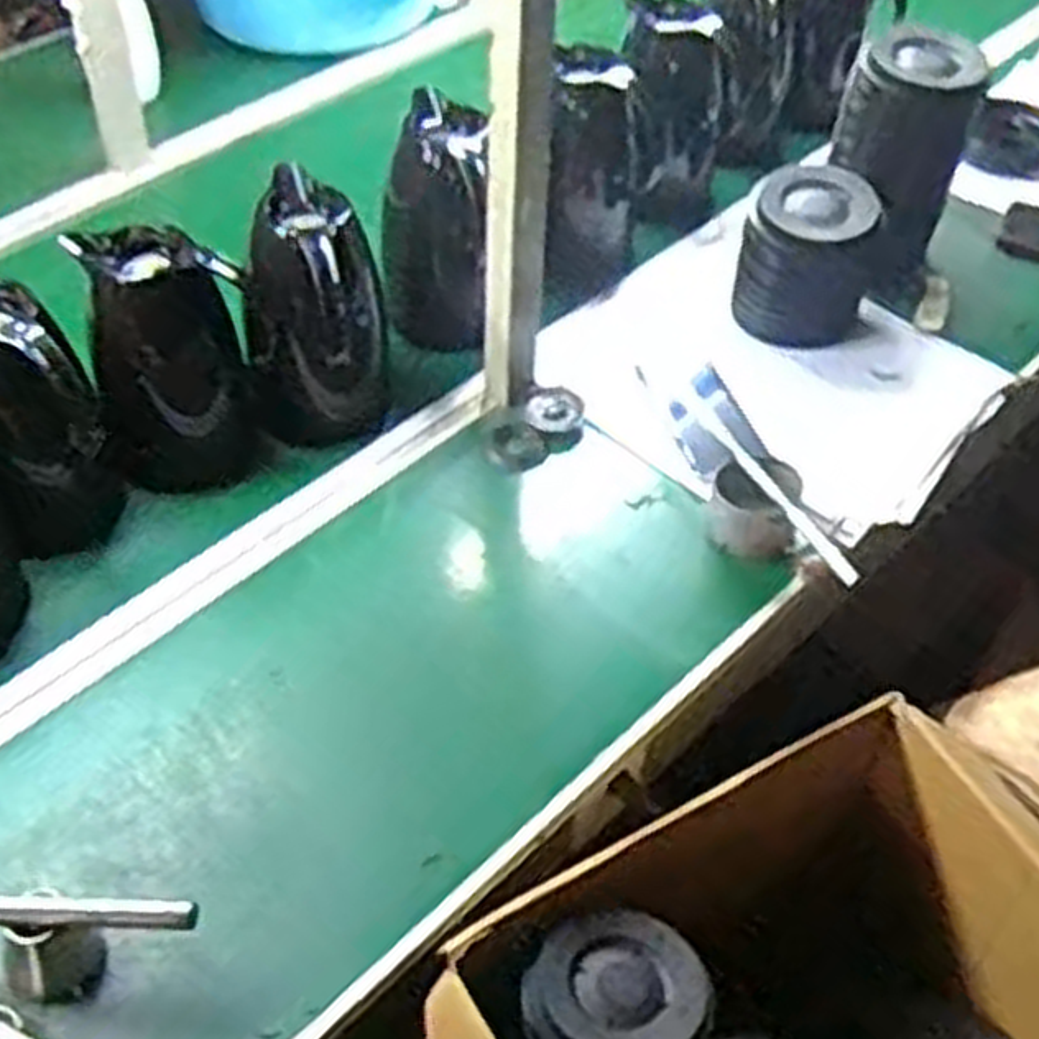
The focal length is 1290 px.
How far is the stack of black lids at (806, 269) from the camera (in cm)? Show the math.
Edge pixels: (806, 164), (806, 351)
Actual size ≈ 17.8 cm
Size in pixels = 351 - 164 = 187 px
Depth = focal length × actual size / size in pixels = 1290 × 17.8 / 187 = 122.8 cm
